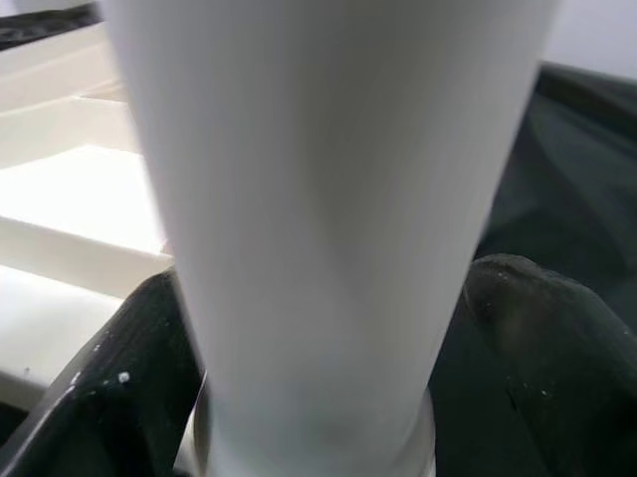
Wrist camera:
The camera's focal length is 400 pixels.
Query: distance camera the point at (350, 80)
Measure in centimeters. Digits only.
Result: 4
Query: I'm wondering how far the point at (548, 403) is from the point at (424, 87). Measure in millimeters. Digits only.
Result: 55
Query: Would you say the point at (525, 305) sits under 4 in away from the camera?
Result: yes
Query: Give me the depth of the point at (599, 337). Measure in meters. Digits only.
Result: 0.06
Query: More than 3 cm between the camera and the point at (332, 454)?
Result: yes
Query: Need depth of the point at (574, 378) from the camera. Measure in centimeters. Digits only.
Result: 6
